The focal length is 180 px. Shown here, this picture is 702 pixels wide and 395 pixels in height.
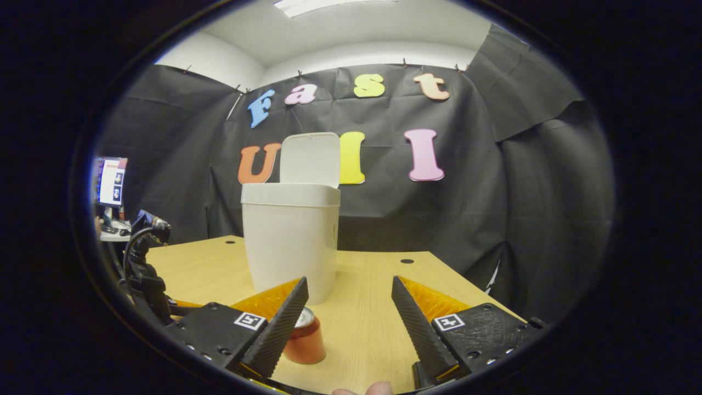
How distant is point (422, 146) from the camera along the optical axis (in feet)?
2.489

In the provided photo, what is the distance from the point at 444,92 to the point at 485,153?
1.568ft

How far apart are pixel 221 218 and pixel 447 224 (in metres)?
1.380

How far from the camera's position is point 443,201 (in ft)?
2.413

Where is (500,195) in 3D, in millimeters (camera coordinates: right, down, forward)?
(747, -49, 646)

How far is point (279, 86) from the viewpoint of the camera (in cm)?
100.3

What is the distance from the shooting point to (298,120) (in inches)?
36.49

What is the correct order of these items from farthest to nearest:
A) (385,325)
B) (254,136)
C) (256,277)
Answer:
(254,136), (256,277), (385,325)

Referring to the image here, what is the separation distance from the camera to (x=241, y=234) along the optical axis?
3.049 ft

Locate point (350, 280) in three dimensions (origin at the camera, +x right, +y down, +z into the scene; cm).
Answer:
(-0.7, 26.4, 48.4)

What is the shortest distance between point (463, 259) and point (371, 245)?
0.483 meters

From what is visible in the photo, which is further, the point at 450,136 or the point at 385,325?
the point at 450,136

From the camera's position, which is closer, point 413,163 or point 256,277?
point 256,277

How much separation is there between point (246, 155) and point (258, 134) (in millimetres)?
184

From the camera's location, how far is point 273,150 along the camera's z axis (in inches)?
36.87

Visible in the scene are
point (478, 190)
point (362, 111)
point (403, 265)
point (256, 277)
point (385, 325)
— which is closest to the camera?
point (385, 325)

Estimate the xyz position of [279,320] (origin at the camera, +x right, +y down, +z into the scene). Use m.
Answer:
(-0.043, 0.078, 0.074)

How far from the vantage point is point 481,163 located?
67.5 cm

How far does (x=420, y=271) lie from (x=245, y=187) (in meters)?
0.585

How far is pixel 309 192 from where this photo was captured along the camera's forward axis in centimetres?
31.6

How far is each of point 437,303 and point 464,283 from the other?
1.419ft

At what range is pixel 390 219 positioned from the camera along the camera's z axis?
79.2 cm

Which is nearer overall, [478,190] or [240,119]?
[478,190]
